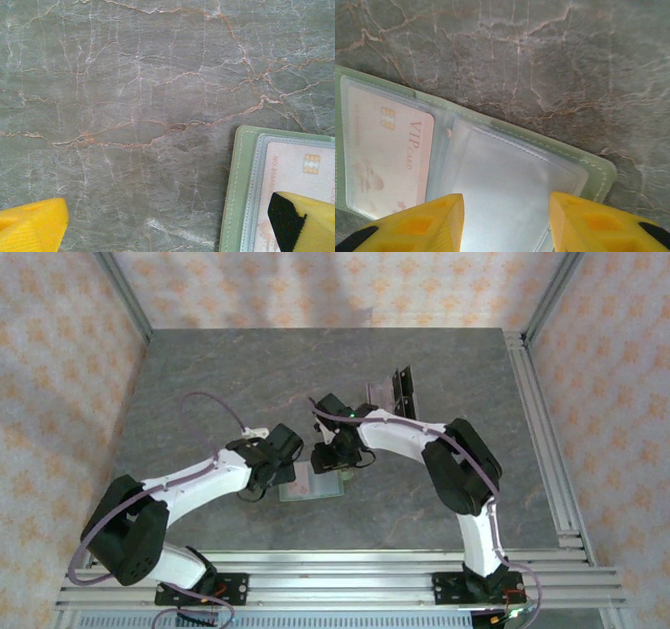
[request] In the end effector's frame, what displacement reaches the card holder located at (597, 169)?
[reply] Right 41 mm, up 15 mm and forward 4 mm
